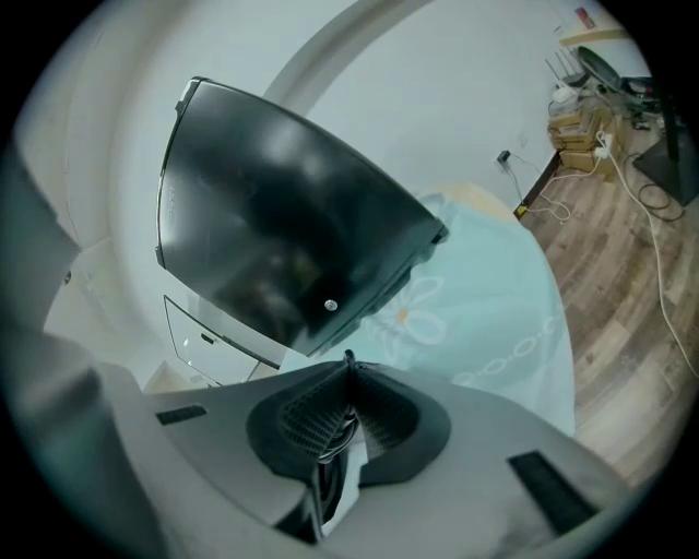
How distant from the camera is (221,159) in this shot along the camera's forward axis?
16.0 cm

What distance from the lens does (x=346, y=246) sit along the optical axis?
22.3 cm

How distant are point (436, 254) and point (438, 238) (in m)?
0.026

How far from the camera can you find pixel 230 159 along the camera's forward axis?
162mm

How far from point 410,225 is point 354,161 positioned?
10.8cm

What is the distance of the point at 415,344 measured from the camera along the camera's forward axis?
174 mm

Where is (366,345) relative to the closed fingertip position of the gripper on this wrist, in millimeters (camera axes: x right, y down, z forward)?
(33, 61, 153)

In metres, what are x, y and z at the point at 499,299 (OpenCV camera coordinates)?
(0.133, 0.021, 0.116)

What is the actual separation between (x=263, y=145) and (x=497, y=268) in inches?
11.64

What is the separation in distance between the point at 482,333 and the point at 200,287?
474 mm

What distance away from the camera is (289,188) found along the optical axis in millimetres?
186

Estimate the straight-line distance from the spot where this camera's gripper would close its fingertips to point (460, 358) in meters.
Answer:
0.107

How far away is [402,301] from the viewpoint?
0.241m

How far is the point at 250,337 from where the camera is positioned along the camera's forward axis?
1.398m

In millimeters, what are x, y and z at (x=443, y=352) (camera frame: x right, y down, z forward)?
(90, 74, 139)

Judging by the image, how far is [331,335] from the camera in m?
0.321

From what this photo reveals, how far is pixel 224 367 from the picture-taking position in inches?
47.19

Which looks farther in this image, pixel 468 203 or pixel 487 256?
pixel 468 203

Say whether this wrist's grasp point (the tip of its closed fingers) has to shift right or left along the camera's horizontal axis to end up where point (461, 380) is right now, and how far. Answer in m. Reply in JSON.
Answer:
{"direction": "right", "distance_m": 0.100}

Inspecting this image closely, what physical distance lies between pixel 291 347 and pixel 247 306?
14.7 centimetres

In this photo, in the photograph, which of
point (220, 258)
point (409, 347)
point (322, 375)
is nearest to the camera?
point (322, 375)

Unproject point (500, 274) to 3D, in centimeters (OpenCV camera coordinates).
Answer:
(14.3, -0.2, 12.5)

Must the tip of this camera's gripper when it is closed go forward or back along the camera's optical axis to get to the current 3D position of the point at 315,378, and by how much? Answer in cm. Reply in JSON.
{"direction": "back", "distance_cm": 3.3}

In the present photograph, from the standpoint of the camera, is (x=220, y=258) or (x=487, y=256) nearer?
(x=487, y=256)

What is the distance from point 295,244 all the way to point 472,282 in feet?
0.737

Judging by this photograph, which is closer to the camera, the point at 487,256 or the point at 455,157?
the point at 487,256

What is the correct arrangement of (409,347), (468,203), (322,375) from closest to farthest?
(322,375) → (409,347) → (468,203)
